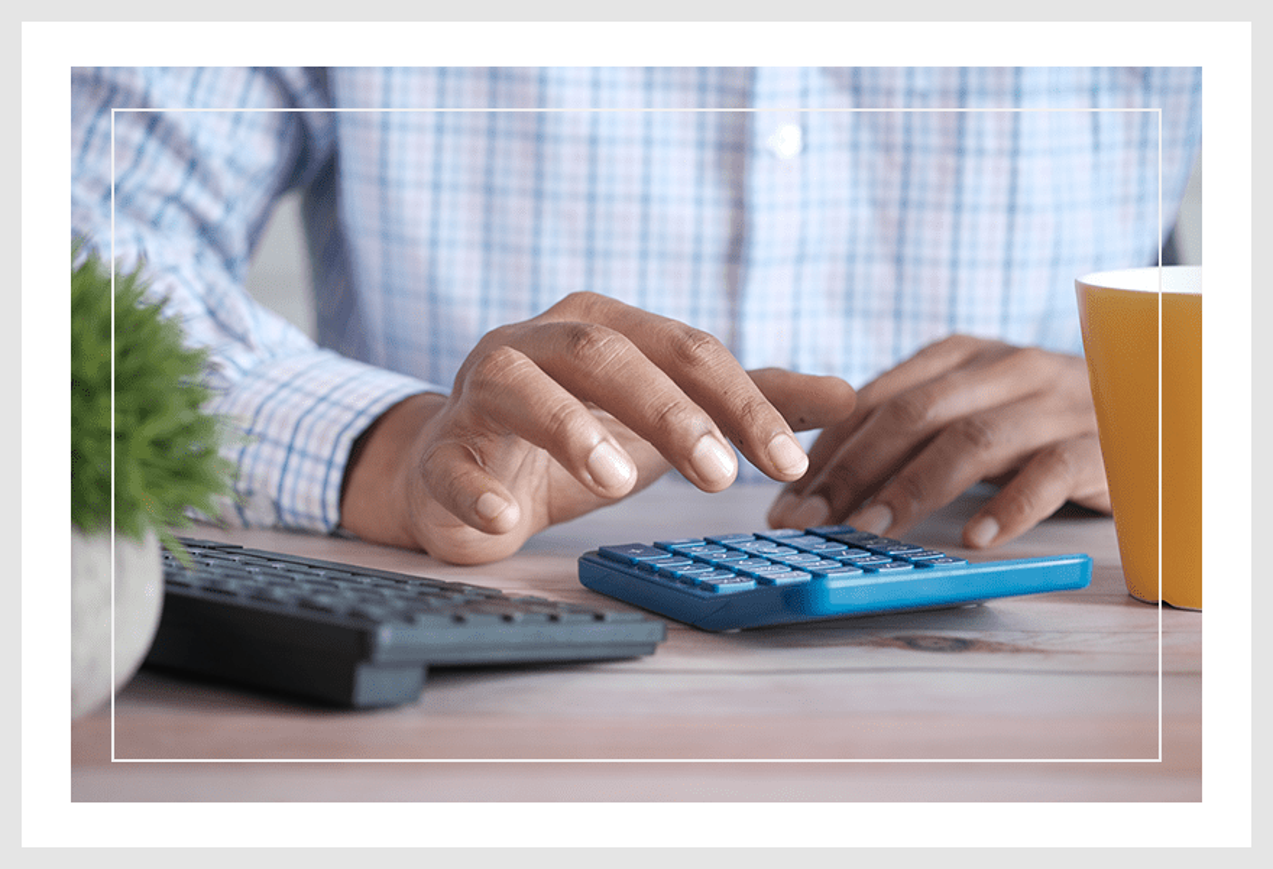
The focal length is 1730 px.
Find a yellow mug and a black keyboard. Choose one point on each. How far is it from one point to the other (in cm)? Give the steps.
Yellow mug: at (1139, 420), depth ≈ 54.8 cm
Black keyboard: at (363, 625), depth ≈ 45.8 cm
Difference across the image ≈ 23.8 cm
Depth difference = 54.8 - 45.8 = 9.0 cm
Distance = √(difference across the image² + depth difference²) = √(23.8² + 9.0²) = 25.4 cm
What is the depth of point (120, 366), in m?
0.45
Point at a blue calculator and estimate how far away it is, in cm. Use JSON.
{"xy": [809, 577], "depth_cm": 53.0}
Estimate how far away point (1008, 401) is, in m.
0.75
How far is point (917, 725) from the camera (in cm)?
47.6
